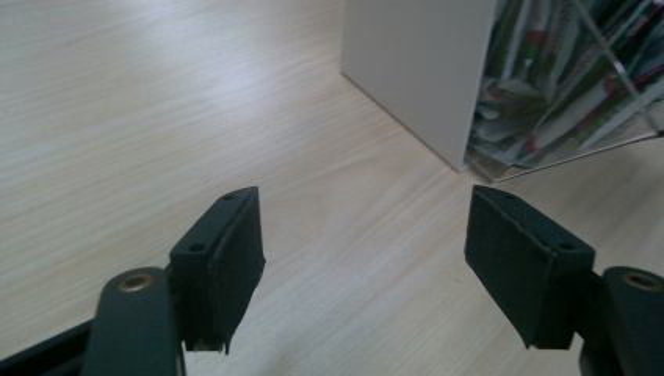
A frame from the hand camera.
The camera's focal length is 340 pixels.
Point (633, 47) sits 13.0 centimeters from the camera.
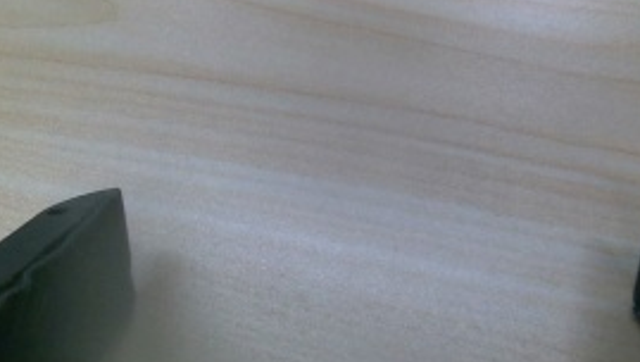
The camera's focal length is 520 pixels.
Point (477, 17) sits 13.6 centimeters from the camera.
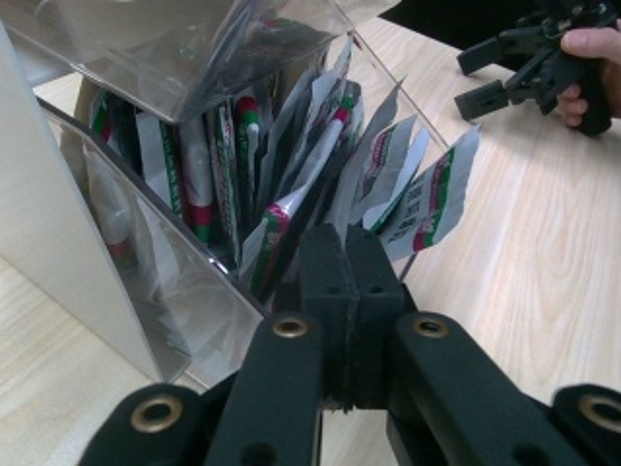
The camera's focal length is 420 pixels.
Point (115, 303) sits 14.4 centimeters from the camera.
